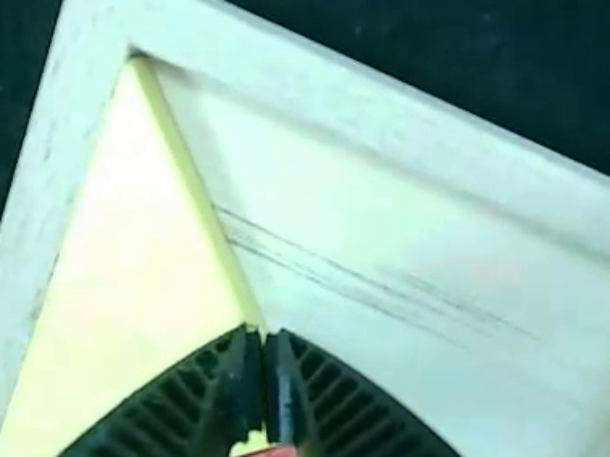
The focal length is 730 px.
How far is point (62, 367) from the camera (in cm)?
12.8
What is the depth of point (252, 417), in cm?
12.1
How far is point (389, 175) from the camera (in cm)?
11.1
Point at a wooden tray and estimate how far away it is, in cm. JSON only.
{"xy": [564, 322], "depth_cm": 12.2}
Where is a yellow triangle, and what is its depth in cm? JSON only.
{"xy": [147, 283], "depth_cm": 12.1}
